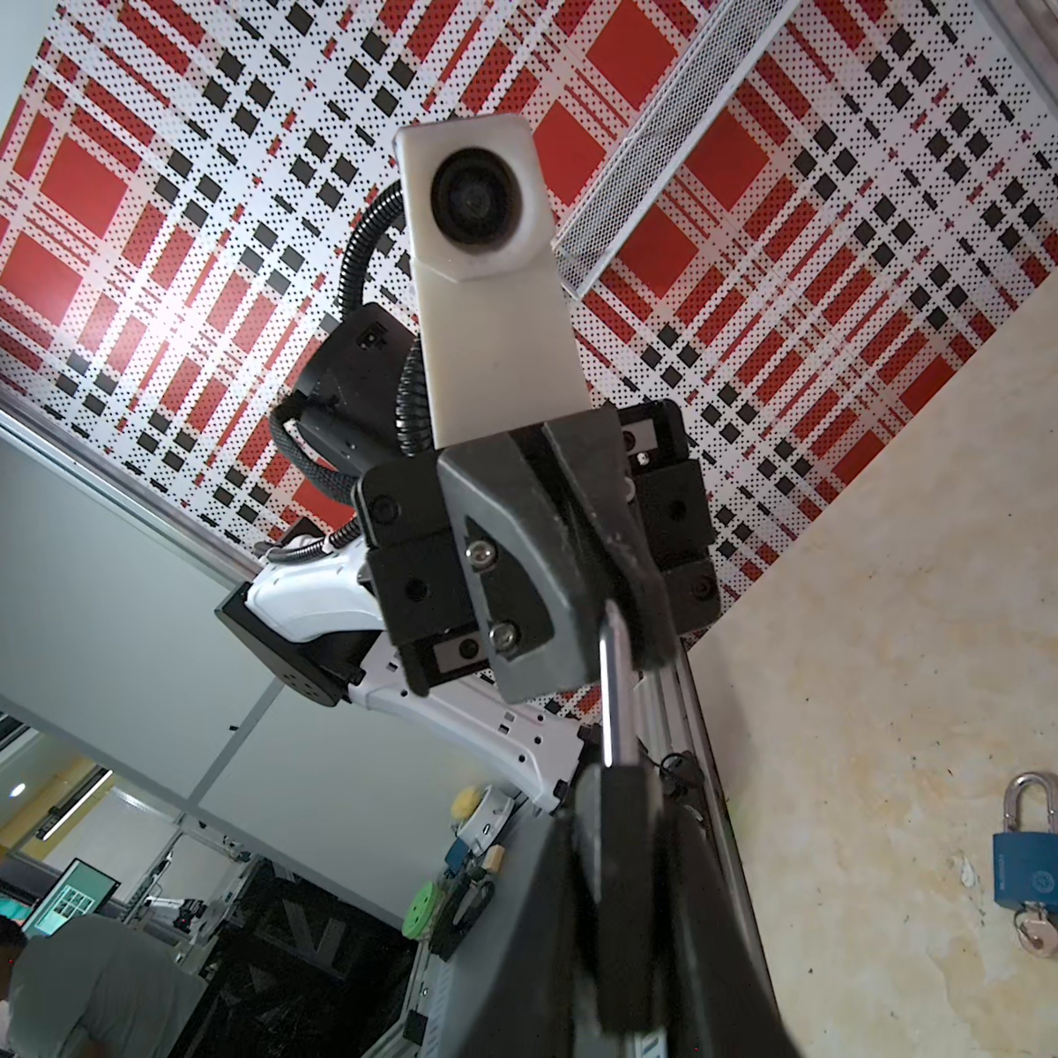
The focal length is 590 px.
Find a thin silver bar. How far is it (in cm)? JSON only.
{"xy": [614, 633], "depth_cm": 9.5}
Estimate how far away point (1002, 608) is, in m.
0.445
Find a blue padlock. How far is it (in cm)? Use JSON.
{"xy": [1031, 857], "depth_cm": 32.2}
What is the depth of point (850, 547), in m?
0.639
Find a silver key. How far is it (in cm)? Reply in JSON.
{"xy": [1037, 935], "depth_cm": 30.5}
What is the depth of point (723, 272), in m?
0.695
